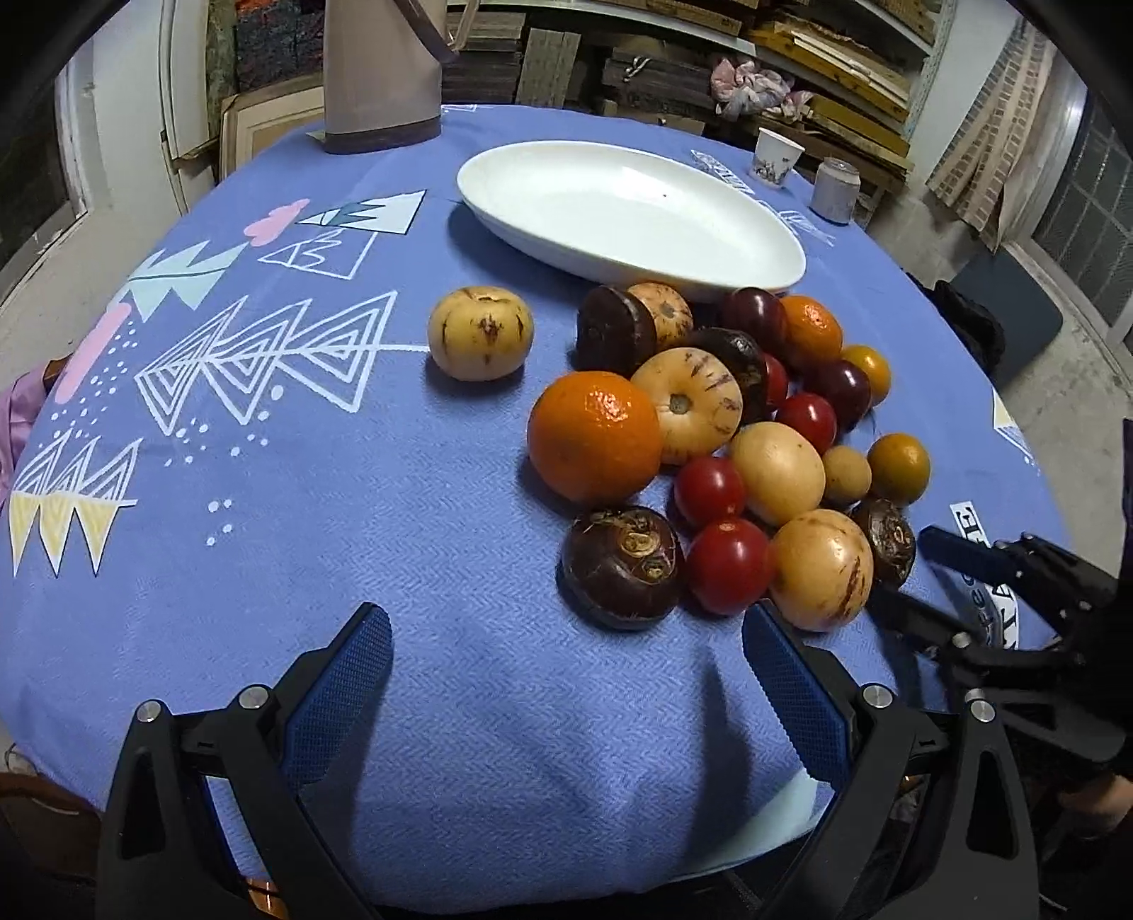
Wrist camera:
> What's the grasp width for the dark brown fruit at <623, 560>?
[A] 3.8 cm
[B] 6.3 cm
[A] 3.8 cm
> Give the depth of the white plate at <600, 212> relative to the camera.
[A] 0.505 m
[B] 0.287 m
[B] 0.287 m
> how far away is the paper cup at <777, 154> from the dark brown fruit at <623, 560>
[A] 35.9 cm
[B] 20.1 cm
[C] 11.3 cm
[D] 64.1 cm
[D] 64.1 cm
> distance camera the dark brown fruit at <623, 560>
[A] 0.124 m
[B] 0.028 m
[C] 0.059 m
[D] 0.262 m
[A] 0.124 m
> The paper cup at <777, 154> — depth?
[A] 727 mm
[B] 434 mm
[B] 434 mm
